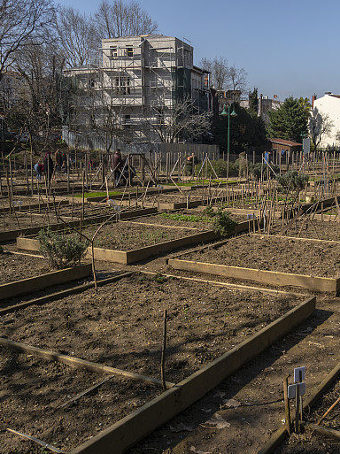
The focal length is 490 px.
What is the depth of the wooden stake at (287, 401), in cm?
304.1
